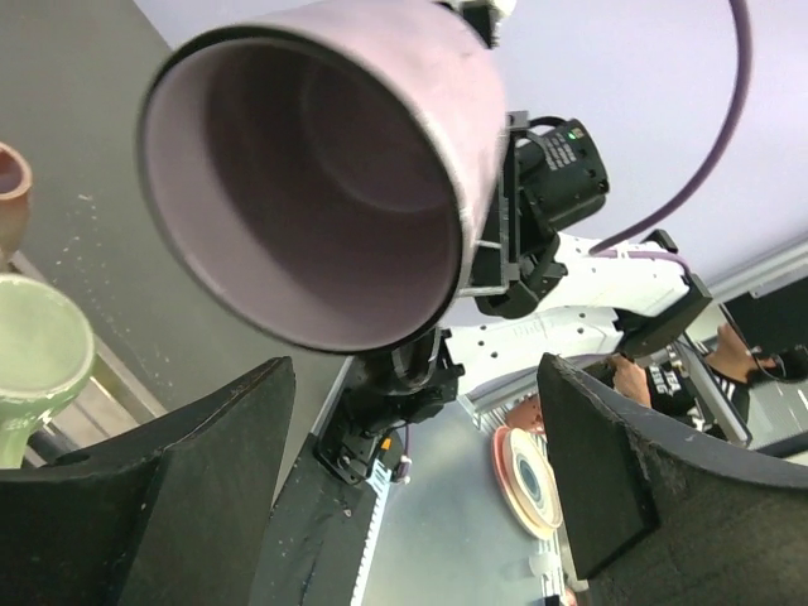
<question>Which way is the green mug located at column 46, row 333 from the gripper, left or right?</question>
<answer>Left</answer>
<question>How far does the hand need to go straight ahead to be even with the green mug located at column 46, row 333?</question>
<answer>2.8 in</answer>
